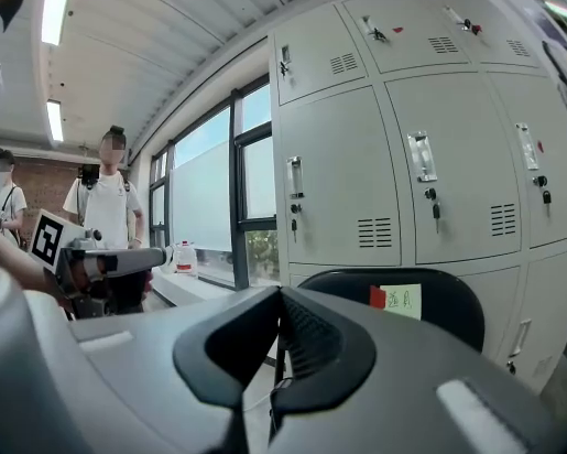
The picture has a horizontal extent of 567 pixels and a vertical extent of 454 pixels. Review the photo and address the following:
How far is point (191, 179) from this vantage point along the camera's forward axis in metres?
2.019

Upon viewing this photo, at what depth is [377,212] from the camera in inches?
12.59

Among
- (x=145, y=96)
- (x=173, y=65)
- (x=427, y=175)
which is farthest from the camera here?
(x=145, y=96)

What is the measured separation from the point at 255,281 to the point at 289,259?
124.0 centimetres

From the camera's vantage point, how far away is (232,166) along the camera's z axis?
1489 millimetres

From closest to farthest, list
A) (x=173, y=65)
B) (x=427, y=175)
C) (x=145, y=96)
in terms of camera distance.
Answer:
(x=427, y=175)
(x=173, y=65)
(x=145, y=96)

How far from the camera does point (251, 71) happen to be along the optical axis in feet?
4.087

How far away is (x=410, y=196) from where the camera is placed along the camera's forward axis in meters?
0.284

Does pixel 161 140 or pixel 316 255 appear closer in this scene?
pixel 316 255

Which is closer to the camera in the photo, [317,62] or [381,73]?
[381,73]

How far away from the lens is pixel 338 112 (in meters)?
0.335

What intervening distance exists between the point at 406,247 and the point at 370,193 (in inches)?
5.29

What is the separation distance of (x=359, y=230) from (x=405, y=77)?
15.12 inches

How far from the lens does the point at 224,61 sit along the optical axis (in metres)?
1.141

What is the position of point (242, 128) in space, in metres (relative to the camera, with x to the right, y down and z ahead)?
(-0.432, -1.031, 1.533)

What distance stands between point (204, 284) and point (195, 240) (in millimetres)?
593

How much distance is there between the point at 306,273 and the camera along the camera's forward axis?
0.406 meters

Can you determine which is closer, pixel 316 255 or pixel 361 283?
pixel 361 283

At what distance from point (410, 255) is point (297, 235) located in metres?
0.254

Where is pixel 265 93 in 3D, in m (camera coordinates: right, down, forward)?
(-0.179, -1.363, 1.374)

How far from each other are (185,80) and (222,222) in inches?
74.18

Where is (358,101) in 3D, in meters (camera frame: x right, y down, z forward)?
(0.181, -0.290, 0.308)

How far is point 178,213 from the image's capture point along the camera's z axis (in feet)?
7.250
